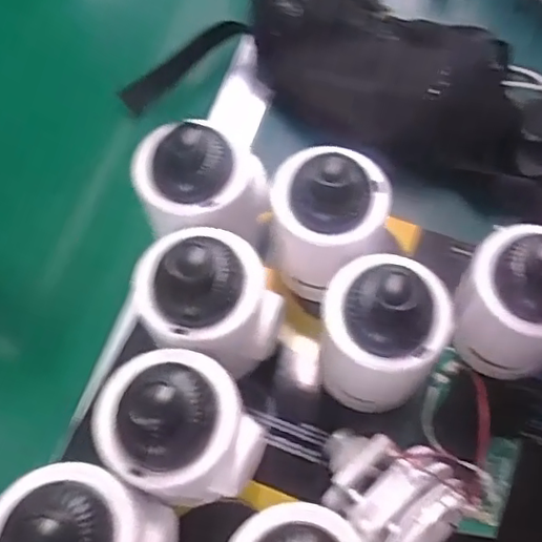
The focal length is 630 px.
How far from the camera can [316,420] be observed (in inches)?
17.48

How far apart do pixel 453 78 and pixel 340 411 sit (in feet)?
0.91

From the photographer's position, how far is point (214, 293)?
14.50 inches

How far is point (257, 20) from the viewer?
1.794 ft

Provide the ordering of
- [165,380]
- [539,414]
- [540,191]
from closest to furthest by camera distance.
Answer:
[165,380] < [539,414] < [540,191]

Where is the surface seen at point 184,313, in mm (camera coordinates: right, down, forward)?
(-49, 24, 371)

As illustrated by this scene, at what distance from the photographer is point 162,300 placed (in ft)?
1.22

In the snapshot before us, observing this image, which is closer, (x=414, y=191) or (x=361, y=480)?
(x=361, y=480)

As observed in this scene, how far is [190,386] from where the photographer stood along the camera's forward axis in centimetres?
34.8

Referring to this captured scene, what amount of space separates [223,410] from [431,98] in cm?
30.9

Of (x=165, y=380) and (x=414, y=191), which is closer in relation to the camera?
(x=165, y=380)

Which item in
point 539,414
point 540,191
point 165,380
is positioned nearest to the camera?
point 165,380

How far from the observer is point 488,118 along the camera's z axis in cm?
48.7

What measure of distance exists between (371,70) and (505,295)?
23.5 centimetres

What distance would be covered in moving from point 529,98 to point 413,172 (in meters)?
0.11

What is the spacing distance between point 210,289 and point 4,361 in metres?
0.29

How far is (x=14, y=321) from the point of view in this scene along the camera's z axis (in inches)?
33.23

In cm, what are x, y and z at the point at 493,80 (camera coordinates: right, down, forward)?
(18.0, -15.4, 49.2)

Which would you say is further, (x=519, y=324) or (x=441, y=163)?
(x=441, y=163)

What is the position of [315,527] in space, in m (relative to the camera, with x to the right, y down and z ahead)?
(0.023, 0.128, 0.318)

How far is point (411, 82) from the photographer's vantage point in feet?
1.66

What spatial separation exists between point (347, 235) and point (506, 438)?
178mm

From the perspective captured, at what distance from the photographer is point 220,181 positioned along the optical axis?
403 millimetres
